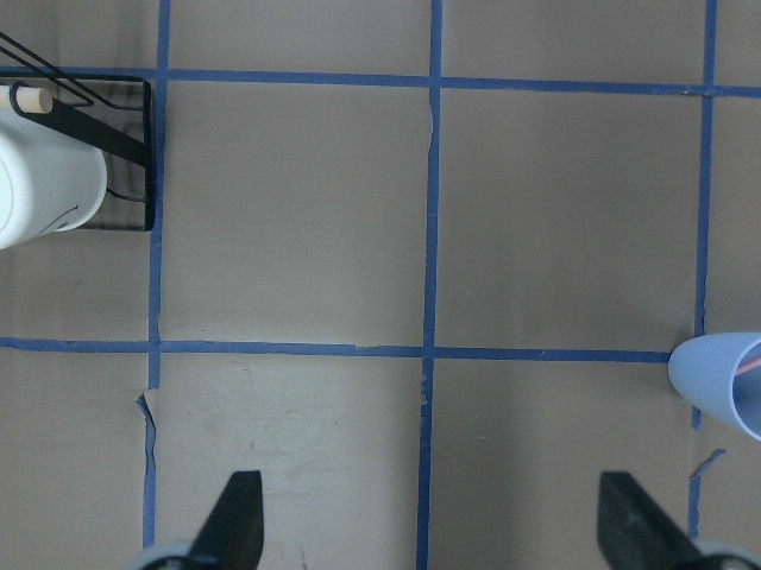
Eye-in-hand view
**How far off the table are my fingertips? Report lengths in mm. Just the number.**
328

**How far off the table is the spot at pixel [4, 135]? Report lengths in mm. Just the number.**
162

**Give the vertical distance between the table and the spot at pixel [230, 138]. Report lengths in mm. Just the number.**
0

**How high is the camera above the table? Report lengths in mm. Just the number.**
488

